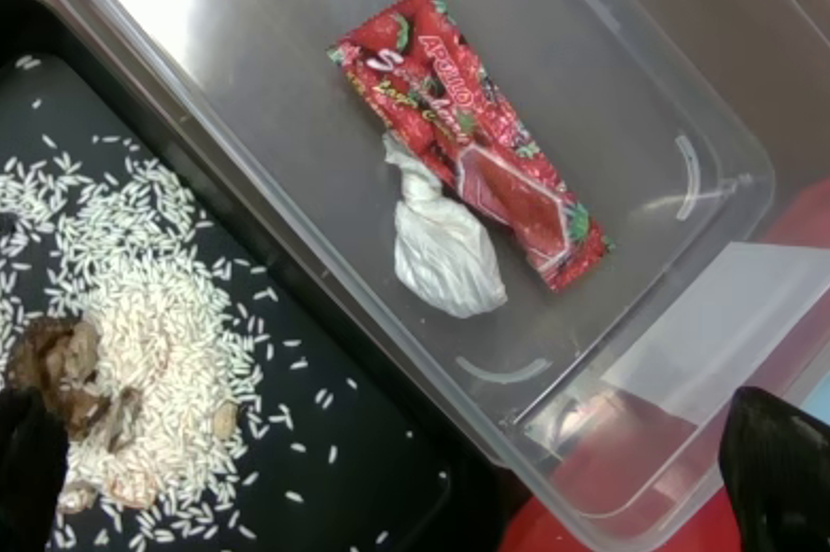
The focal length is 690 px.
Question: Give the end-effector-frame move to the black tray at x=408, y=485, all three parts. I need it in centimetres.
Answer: 0.6 to the right, 16.2 down, 12.6 forward

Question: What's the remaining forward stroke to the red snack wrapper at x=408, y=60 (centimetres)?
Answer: 20.4

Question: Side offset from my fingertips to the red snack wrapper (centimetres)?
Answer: 0.6 to the right

